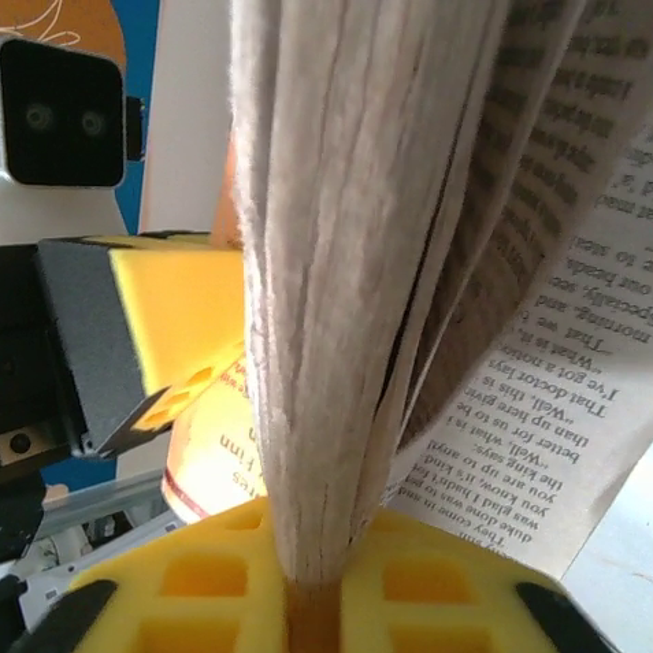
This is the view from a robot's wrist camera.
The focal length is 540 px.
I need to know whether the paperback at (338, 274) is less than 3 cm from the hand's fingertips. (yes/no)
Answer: no
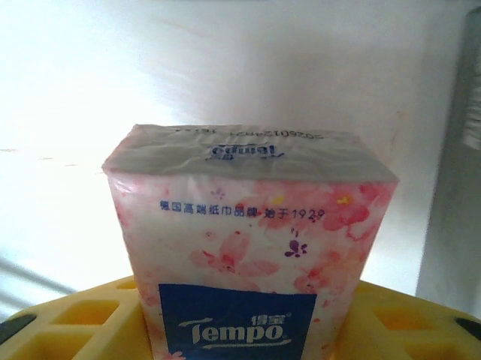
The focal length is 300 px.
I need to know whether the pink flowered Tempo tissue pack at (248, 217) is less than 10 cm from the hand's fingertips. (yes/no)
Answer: yes
